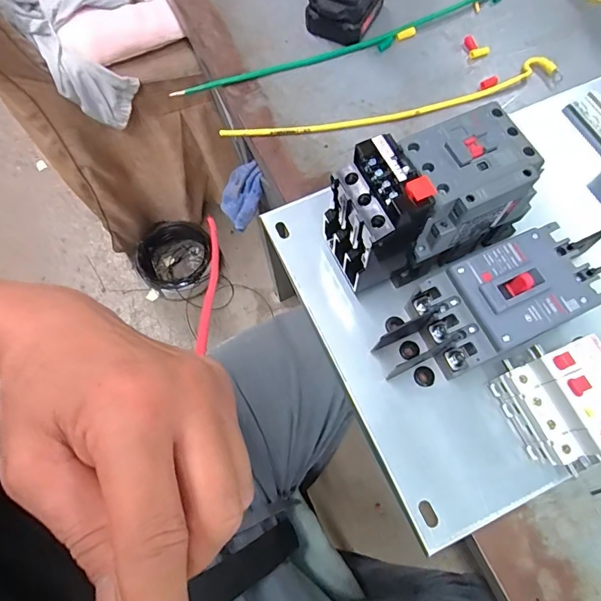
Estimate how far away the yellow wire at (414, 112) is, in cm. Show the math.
Endpoints: (219, 136), (551, 60)
True span: about 38.7 cm
Apparent span = sqrt((551 - 219)^2 + (136 - 60)^2) = 341 px
Focal length: about 430 px
Distance = focal length * true span / apparent span = 430 * 38.7 / 341 = 48.8 cm
